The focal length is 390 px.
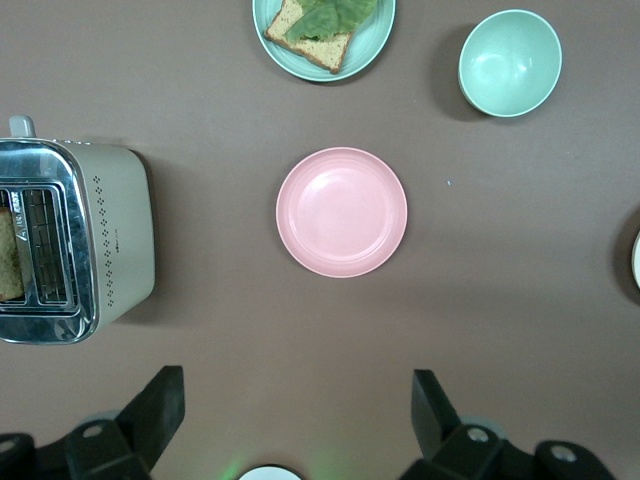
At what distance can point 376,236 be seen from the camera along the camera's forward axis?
612 mm

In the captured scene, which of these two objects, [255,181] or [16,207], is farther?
[255,181]

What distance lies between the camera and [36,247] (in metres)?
0.466

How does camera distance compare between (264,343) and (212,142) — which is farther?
(264,343)

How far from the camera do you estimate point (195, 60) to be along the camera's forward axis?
57.6 centimetres

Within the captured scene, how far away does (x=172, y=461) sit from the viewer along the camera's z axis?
0.703 meters

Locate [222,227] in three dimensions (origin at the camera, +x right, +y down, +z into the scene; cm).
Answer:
(-16.1, -2.7, 62.2)

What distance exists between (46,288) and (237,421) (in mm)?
383

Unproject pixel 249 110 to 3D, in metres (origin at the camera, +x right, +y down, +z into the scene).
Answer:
(-0.112, -0.203, 0.588)

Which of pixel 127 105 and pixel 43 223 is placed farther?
pixel 127 105

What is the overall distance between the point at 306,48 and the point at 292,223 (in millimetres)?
255

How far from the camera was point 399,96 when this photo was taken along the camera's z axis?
0.577m

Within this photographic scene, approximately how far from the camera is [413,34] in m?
0.560

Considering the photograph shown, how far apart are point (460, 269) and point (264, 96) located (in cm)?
40.7

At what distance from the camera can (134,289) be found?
0.561 m

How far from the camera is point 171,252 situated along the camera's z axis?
63.2 cm

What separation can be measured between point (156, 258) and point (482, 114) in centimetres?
55.9

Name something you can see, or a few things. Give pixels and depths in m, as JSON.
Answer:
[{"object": "pink plate", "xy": [341, 212], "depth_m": 0.609}]
